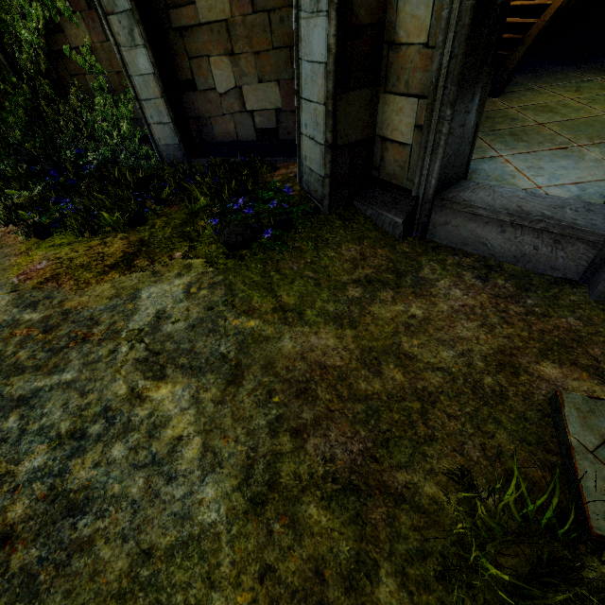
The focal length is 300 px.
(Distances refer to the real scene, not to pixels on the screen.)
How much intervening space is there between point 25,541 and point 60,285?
2.77m

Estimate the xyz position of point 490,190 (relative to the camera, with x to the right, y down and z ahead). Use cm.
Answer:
(221, -132, 356)

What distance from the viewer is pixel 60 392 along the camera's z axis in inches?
101

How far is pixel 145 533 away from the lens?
6.15 ft

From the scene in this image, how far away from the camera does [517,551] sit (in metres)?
1.62

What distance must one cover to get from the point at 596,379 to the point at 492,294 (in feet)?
3.66

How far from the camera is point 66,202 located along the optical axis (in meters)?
5.59

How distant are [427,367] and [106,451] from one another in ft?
8.46

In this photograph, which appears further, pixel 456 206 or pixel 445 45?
pixel 456 206

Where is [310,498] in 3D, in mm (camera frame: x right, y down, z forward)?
(51, 1255, 1936)

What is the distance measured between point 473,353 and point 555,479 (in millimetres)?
1121

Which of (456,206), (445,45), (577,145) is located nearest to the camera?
(445,45)

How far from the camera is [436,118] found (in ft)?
10.1

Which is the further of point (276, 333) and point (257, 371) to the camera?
point (276, 333)

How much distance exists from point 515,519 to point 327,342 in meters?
1.68

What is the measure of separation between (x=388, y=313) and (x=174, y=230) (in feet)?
10.4

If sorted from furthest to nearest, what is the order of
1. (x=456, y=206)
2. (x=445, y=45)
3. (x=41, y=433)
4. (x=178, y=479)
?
(x=456, y=206)
(x=445, y=45)
(x=41, y=433)
(x=178, y=479)

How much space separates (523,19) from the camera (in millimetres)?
6910

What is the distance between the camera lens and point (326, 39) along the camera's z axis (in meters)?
3.04

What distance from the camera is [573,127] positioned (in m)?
5.11

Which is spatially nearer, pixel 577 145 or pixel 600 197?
pixel 600 197

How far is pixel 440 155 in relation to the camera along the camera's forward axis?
3229mm

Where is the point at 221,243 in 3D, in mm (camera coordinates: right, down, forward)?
(-1031, -754, 3859)
